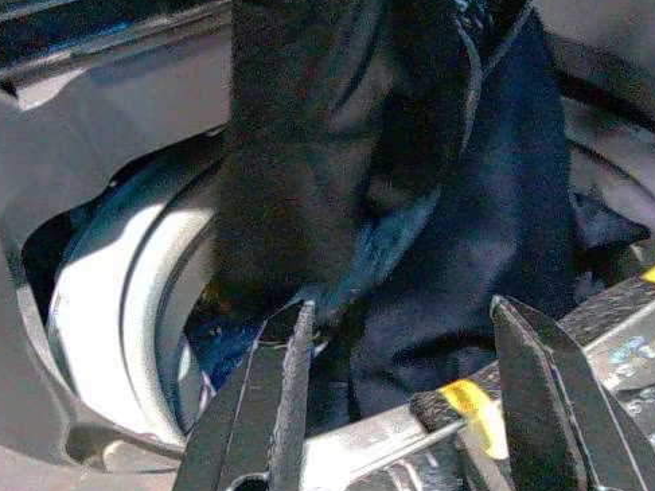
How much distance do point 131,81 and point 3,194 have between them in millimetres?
96

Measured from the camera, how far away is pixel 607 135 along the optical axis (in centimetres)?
40.0

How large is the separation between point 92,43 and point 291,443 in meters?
0.292

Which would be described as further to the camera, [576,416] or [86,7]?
[86,7]

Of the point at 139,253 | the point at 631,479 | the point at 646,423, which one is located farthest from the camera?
the point at 139,253

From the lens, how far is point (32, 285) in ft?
0.972

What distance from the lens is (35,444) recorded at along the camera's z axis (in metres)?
0.155

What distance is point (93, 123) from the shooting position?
0.313 meters

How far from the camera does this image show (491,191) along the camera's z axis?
1.054 feet

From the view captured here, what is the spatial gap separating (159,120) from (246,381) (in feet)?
0.981

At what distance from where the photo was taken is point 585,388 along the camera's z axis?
0.077 metres

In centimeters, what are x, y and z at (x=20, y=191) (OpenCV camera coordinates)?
(-16.1, -2.8, 28.7)

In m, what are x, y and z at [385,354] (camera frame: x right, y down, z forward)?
(0.035, 0.065, 0.326)

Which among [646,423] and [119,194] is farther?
[119,194]

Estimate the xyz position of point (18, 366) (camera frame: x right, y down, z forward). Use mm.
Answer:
(-121, 48, 215)

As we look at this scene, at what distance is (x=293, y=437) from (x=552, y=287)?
298mm

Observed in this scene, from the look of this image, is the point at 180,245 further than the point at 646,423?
Yes

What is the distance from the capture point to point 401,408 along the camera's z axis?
5.21 inches

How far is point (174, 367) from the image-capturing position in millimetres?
414

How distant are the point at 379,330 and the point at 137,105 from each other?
19.9cm

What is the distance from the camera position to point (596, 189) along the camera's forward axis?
0.406 metres

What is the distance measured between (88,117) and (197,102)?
72 mm

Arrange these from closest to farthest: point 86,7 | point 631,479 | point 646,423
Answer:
point 631,479
point 646,423
point 86,7
